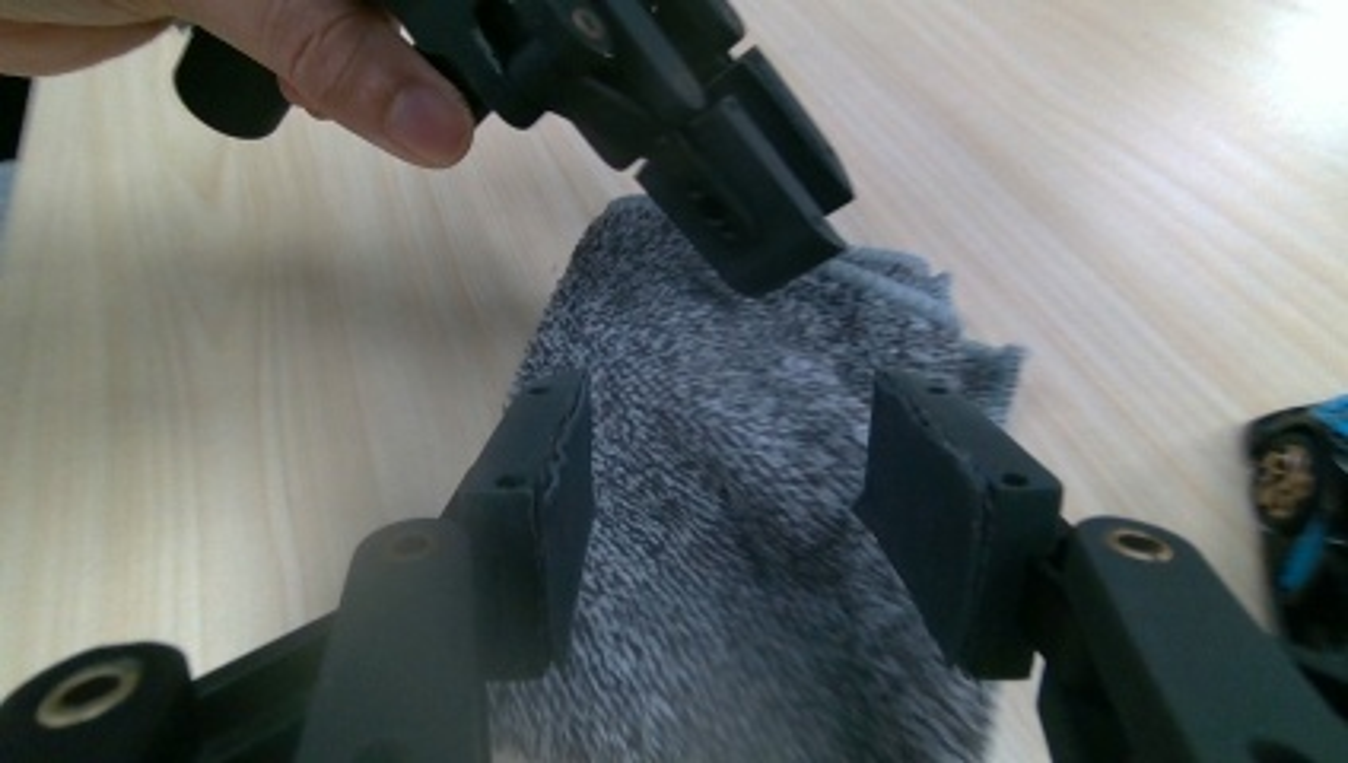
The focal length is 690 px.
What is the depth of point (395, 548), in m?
0.069
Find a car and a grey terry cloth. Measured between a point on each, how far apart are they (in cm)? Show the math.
Car: at (1298, 437), depth: about 15.3 cm
Grey terry cloth: at (755, 656), depth: about 12.7 cm
Gap in the image plane: about 13.1 cm
Depth gap = 15.3 - 12.7 = 2.6 cm
Straight-line distance = sqrt(gap in the image plane^2 + depth gap^2) = sqrt(13.1^2 + 2.6^2) = 13.4 cm
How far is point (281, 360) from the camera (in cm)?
20.6
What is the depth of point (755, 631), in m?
0.131
